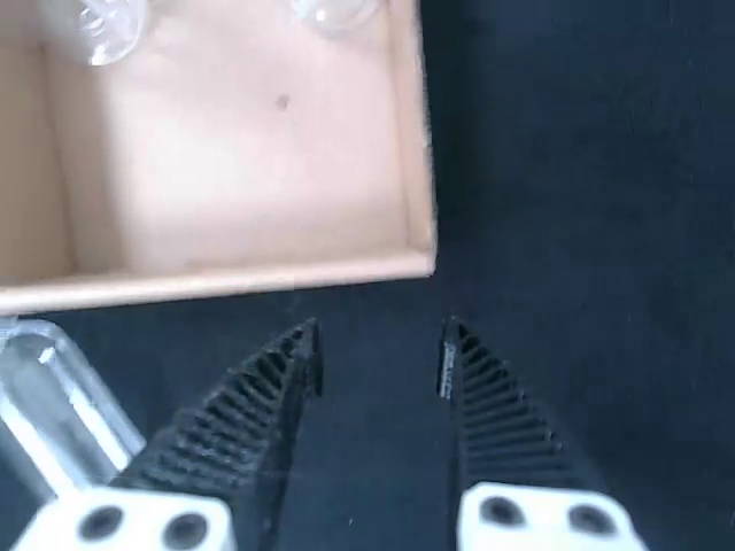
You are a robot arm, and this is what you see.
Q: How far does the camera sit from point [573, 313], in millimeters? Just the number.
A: 238
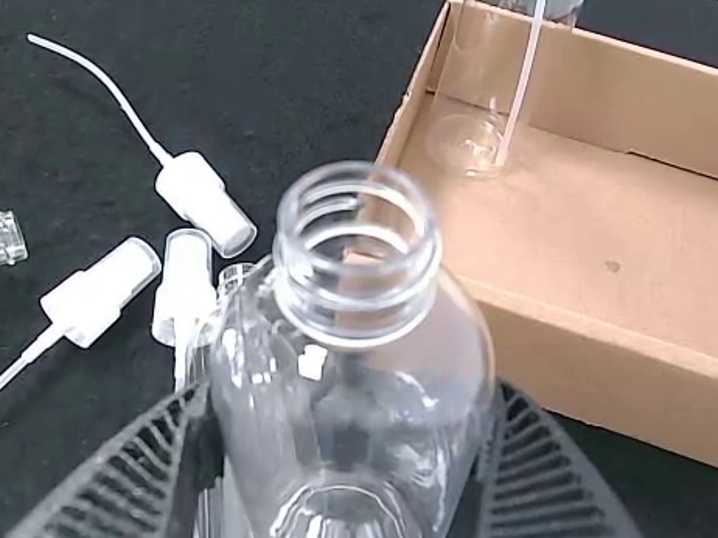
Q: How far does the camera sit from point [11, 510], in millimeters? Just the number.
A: 223
